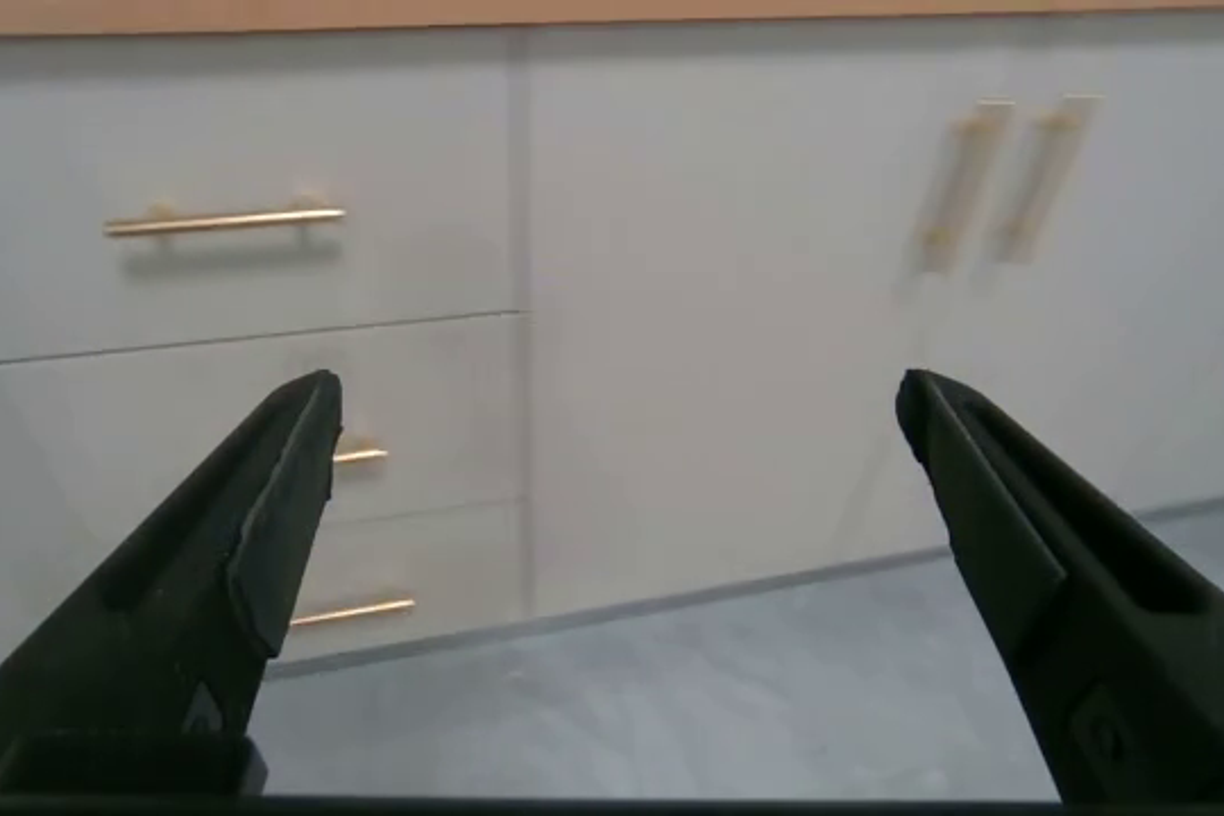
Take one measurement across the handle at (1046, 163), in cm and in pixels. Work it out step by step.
Physical span ≈ 16.2 cm
Opposite edges: (1007, 261), (1074, 95)
Span in pixels = √((1074 - 1007)² + (261 - 95)²) = 179 px
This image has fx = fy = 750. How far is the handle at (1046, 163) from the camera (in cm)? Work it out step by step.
Depth = focal length × physical span / span in pixels = 750 × 16.2 / 179 = 67.9 cm
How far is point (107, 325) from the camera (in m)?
0.552
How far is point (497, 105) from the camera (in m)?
0.524
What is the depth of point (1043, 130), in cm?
64.5
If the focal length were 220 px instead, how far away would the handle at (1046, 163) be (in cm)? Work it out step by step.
Depth = focal length × physical span / span in pixels = 220 × 16.2 / 179 = 19.9 cm
